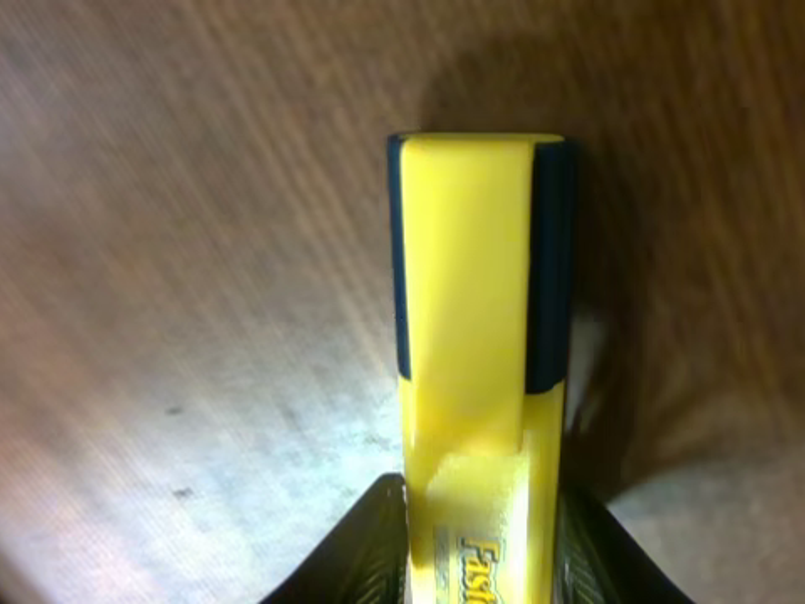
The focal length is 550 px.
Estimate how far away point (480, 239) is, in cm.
6.6
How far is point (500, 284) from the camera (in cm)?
6.7
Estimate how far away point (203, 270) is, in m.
0.097
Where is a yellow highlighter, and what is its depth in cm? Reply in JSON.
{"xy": [480, 185], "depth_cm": 6.4}
